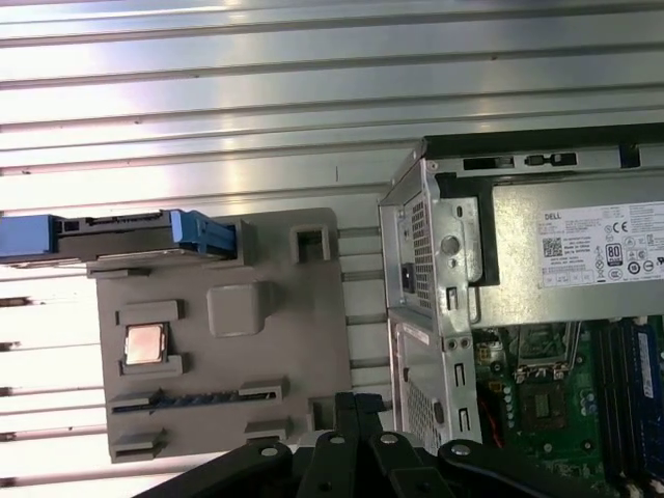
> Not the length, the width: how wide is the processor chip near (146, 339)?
About 3.4 cm.
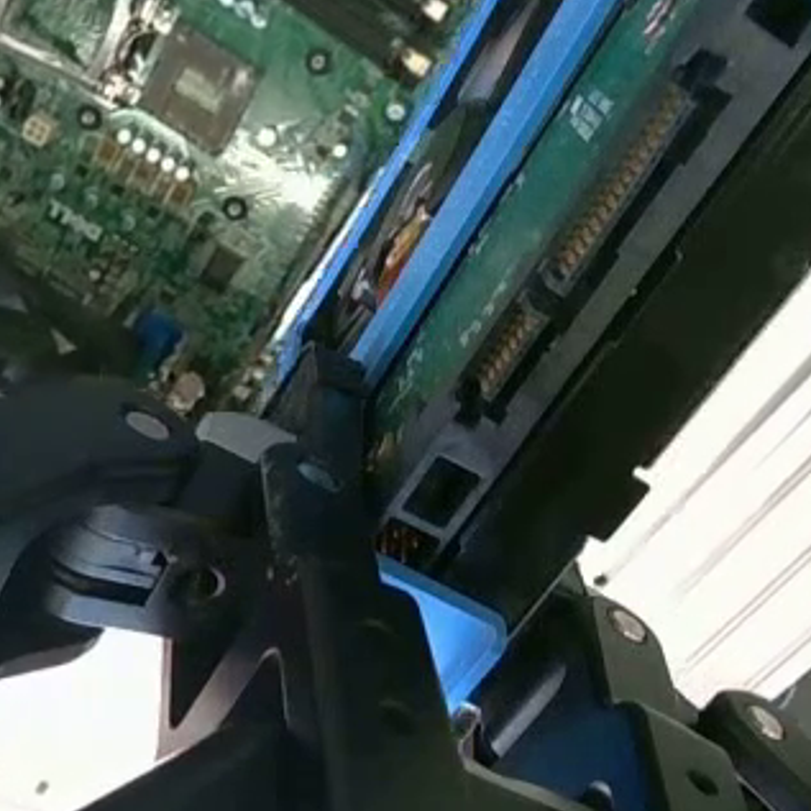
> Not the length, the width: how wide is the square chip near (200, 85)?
About 4.2 cm.
